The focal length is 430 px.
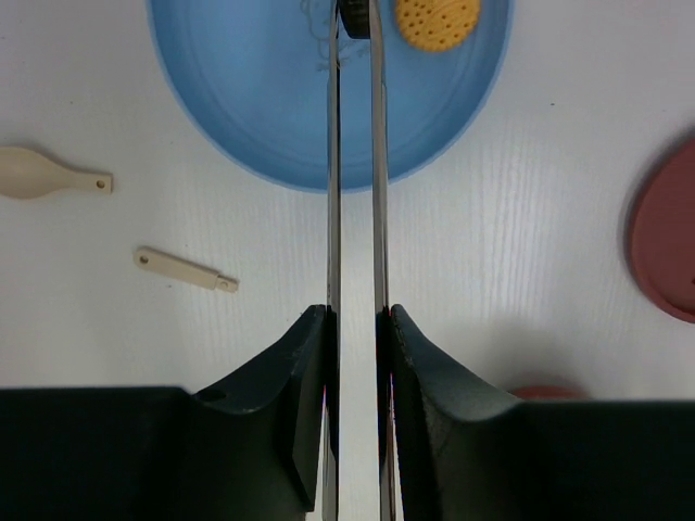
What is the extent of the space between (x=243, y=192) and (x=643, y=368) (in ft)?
1.075

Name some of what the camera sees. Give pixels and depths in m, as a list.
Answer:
- pale stick (185, 269): 0.296 m
- light-blue plate (250, 97): 0.261 m
- small pale spoon (33, 170): 0.269 m

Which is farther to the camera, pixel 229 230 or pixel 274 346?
pixel 229 230

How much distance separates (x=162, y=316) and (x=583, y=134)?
31.8 centimetres

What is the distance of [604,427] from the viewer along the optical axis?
32 mm

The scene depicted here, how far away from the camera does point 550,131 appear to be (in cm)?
27.4

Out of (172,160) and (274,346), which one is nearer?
(274,346)

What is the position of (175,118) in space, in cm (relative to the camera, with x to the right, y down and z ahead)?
(-11.4, -9.1, 26.9)

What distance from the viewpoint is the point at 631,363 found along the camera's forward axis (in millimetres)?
324

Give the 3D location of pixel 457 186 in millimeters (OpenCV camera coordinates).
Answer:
(70, -50, 284)

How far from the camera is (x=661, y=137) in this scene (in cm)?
27.5

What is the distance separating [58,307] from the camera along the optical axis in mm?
306

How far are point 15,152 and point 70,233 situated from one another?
59 millimetres

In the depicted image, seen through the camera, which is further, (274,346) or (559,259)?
(559,259)

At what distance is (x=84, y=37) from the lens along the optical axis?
0.255m

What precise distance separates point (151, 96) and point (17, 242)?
0.143 metres

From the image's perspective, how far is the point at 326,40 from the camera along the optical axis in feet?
0.829

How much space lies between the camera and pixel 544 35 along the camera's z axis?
258 millimetres
